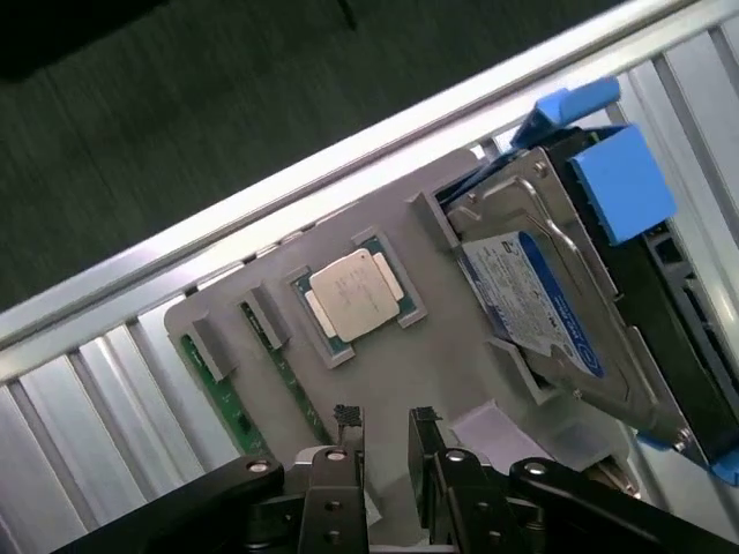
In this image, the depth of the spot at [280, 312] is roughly 10.4 inches.
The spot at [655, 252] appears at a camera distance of 4.8 inches.
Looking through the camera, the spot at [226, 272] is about 10.7 inches away.
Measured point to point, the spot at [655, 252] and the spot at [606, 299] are 0.7 inches apart.
